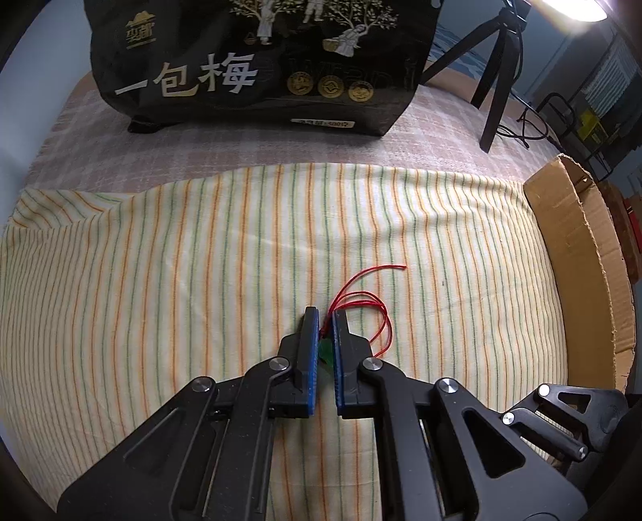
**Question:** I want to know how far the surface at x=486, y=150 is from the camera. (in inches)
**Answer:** ~8.6 in

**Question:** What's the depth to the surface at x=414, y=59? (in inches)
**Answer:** ~4.5 in

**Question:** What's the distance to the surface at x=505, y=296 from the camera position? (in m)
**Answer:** ~0.145 m

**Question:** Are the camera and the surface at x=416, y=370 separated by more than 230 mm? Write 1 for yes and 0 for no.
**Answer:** 0

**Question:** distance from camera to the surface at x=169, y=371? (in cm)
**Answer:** ~9.6 cm

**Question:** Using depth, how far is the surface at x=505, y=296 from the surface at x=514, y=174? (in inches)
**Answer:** ~6.5 in

